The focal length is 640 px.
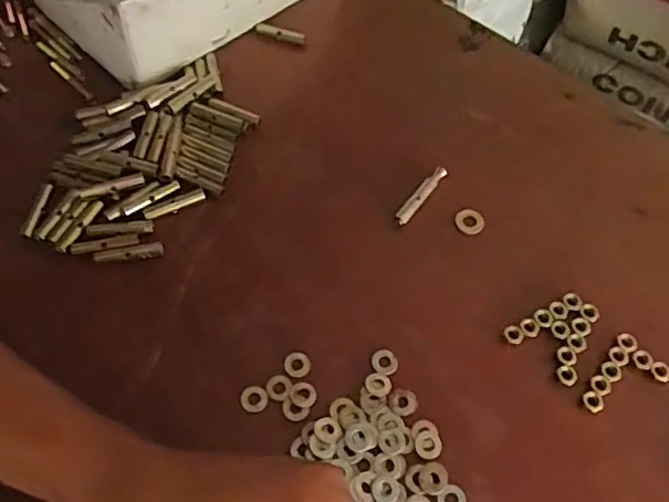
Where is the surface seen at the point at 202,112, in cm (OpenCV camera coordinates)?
(-8.2, -8.7, 40.1)

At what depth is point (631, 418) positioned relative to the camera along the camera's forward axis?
1.049 feet

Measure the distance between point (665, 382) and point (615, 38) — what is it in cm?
81.5

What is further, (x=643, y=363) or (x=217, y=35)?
(x=217, y=35)

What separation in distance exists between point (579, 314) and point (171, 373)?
218 millimetres

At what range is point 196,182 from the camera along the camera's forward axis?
379 millimetres

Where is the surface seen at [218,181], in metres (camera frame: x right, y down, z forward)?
(-0.068, -0.041, 0.378)

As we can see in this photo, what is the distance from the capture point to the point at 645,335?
1.120ft

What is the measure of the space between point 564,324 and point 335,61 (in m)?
0.24

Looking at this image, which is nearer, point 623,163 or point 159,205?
point 159,205

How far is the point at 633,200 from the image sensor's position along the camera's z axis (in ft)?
1.29

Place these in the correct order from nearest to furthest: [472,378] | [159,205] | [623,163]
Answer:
[472,378]
[159,205]
[623,163]

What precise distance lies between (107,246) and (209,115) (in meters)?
0.10

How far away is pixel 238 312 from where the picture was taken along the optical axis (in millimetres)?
345

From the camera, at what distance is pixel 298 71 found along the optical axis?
0.45 metres

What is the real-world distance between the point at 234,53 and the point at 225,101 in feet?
0.19

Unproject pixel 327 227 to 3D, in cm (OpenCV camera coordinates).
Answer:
(-0.4, -1.4, 37.7)

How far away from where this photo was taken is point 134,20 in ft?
1.23

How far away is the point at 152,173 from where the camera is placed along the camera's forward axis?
375mm

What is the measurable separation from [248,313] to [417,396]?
99 millimetres

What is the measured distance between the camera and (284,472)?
24.6 centimetres

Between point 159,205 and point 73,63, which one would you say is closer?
point 159,205

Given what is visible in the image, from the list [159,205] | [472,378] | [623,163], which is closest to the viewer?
[472,378]
